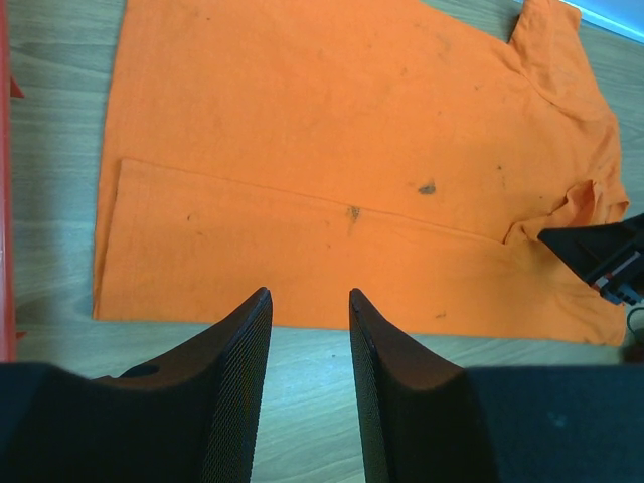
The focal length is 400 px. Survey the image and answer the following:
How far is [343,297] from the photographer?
34.4 centimetres

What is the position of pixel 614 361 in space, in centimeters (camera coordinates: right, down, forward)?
(39.6, 15.8, 53.2)

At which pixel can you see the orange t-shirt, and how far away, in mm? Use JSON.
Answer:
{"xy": [332, 112], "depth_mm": 343}

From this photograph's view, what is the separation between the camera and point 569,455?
0.029 m

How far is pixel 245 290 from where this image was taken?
0.305 m

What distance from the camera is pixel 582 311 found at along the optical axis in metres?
0.497

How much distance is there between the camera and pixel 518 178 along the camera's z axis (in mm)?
450

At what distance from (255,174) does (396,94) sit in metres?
0.165

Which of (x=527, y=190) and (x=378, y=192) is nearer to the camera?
(x=378, y=192)

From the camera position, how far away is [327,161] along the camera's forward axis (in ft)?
1.118

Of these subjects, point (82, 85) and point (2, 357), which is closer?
point (2, 357)

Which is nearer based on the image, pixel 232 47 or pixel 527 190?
pixel 232 47

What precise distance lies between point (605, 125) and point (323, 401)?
0.522m

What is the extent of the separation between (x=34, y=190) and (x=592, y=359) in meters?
0.624

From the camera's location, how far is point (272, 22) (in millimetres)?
320

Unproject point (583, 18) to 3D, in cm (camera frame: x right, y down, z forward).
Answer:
(34.2, -30.1, 51.6)

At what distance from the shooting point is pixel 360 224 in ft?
1.159

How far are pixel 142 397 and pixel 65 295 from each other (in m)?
0.258
